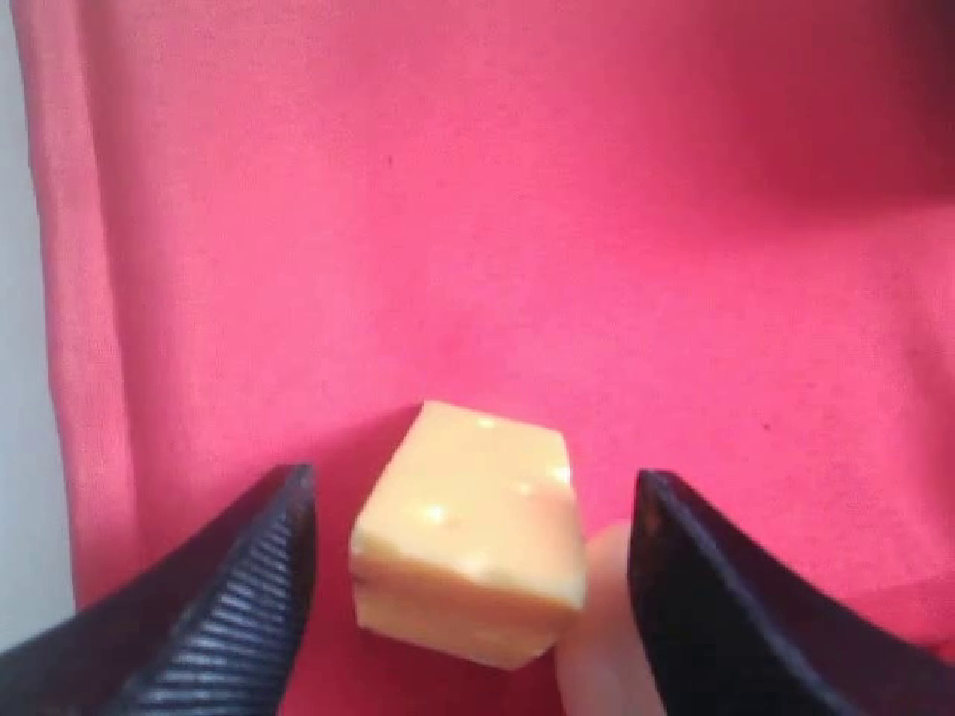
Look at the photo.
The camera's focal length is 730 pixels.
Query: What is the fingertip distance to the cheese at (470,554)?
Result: 13 mm
